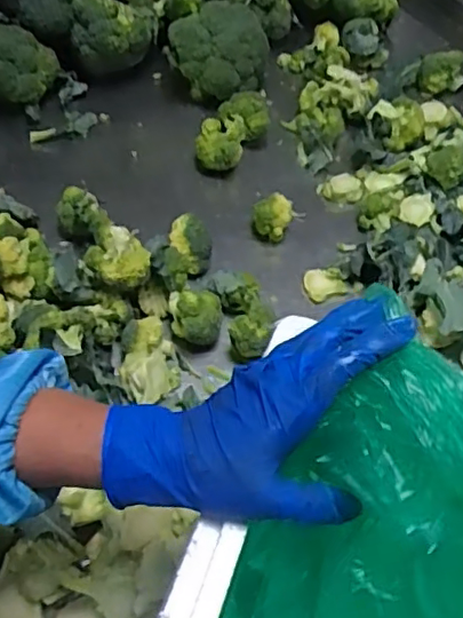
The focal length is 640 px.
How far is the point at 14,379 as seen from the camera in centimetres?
36.7

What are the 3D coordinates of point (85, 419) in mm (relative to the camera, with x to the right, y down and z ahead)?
(-85, 64, 372)

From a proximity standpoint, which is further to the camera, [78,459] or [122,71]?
[122,71]

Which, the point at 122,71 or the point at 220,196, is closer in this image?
the point at 220,196

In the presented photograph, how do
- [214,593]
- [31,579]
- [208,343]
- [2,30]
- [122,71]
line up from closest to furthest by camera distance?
[214,593] → [31,579] → [208,343] → [2,30] → [122,71]

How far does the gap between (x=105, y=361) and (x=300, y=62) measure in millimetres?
612

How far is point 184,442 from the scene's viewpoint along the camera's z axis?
36.0 cm

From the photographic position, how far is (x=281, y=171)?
2.990ft

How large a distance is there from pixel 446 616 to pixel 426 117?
30.60 inches

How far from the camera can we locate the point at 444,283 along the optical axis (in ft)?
2.471

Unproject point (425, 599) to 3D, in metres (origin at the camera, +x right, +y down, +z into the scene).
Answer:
(0.101, 0.151, 0.330)

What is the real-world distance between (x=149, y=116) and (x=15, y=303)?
0.403m

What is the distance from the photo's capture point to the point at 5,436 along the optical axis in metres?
0.357

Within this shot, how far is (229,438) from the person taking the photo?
36.0 cm

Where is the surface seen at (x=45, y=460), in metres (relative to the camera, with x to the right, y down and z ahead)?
(-0.105, 0.086, 0.362)

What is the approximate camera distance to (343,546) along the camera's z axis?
0.353 meters

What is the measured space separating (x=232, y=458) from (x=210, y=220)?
0.524m

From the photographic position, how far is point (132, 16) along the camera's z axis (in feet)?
3.106

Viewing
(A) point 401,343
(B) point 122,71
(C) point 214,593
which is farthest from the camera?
(B) point 122,71

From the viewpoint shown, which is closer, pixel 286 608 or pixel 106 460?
pixel 106 460

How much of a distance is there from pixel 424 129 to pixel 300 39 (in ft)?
1.003

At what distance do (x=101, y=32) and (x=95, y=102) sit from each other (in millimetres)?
94

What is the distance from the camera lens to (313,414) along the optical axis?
1.173ft
